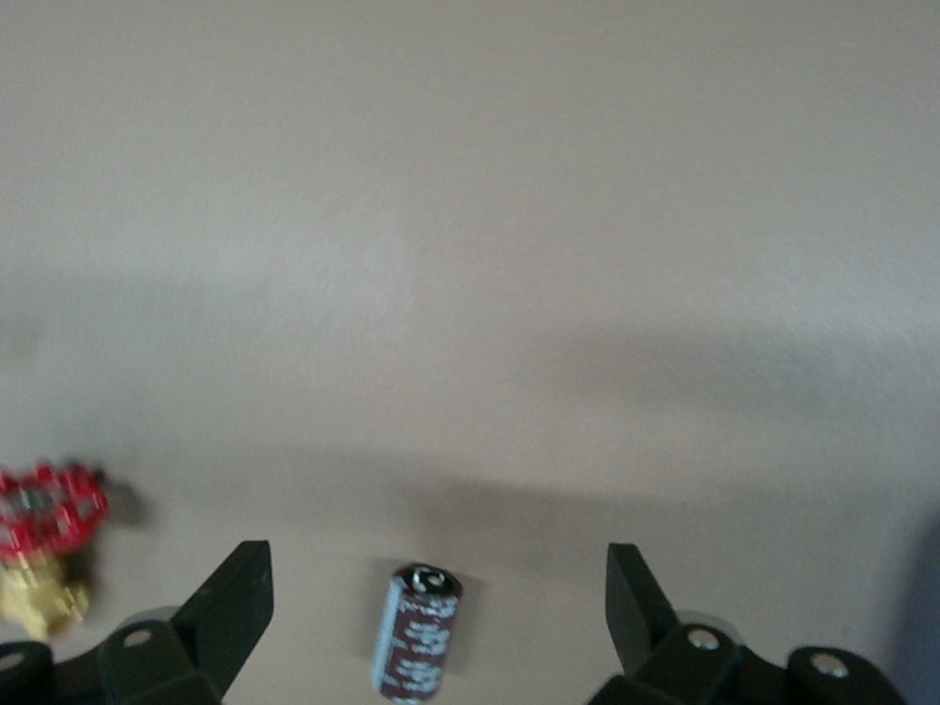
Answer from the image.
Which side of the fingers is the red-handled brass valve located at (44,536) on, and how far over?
Estimate: 16.5 centimetres to the left.
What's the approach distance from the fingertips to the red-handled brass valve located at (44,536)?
Looks like 6.4 centimetres.
